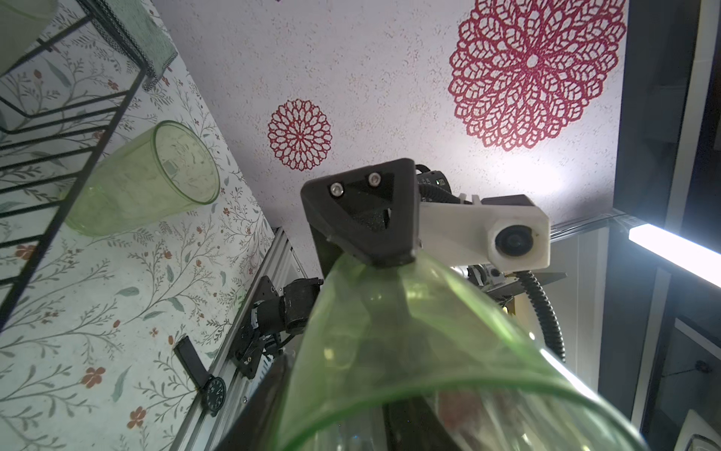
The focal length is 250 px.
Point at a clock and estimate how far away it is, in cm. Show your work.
Location: (211, 386)
Edge pixels: (183, 337), (221, 407)
Size in the image = sqrt((221 - 183)^2 + (407 - 337)^2) = 80 px
True size ≈ 11.2 cm
Distance = focal length * true size / size in the image = 250 * 11.2 / 80 = 35.0 cm
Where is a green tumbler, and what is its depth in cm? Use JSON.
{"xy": [159, 177], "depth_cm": 22.4}
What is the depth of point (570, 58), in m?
0.577
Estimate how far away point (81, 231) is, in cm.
26.7
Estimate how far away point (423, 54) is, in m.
0.585
